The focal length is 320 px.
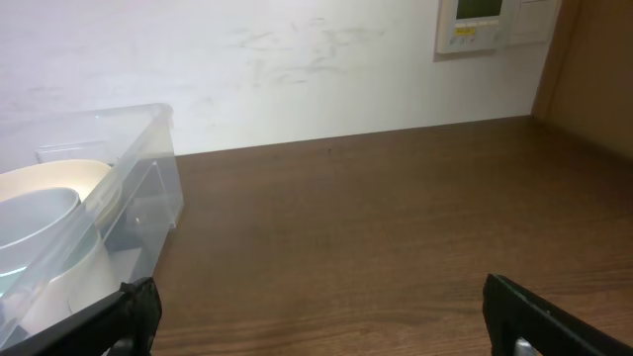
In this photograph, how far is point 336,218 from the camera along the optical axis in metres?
0.41

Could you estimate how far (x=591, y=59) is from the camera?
0.54 metres

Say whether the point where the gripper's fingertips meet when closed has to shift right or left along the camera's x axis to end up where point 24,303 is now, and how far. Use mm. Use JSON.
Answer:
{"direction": "left", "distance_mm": 134}

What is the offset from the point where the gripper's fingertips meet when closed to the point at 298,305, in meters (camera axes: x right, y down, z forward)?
(-0.014, 0.083, 0.198)

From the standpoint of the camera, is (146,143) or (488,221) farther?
(488,221)

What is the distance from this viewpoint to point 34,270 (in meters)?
0.16

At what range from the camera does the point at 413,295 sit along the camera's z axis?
29.4cm

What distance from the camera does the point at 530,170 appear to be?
1.555 ft

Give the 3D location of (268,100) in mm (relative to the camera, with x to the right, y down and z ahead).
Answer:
(-82, -139, 583)

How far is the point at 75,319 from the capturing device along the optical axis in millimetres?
67

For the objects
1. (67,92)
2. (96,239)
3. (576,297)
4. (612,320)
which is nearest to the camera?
(96,239)

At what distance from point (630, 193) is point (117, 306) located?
1.840ft

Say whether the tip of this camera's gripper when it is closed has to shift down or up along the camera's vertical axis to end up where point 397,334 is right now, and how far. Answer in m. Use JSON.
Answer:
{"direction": "down", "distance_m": 0.094}

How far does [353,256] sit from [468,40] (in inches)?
18.10

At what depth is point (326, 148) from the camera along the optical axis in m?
0.59

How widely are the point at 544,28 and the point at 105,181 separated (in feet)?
2.36

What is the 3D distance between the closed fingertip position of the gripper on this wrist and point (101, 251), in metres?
0.20

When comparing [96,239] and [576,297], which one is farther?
[576,297]

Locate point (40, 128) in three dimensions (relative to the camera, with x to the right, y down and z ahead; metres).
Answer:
(-0.351, -0.063, 0.408)

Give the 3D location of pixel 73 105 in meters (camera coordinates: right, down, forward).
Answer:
(-0.409, -0.122, 0.542)

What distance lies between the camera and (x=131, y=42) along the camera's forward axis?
50.8 centimetres

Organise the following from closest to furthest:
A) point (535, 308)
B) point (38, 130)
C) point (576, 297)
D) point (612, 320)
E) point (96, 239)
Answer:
1. point (535, 308)
2. point (96, 239)
3. point (612, 320)
4. point (576, 297)
5. point (38, 130)

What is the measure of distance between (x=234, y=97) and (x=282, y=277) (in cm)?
36.4

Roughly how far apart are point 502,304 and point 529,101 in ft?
2.35

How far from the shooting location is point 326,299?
11.71 inches

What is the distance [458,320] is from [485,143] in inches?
15.31

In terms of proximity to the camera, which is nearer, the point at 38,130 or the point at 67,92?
the point at 38,130
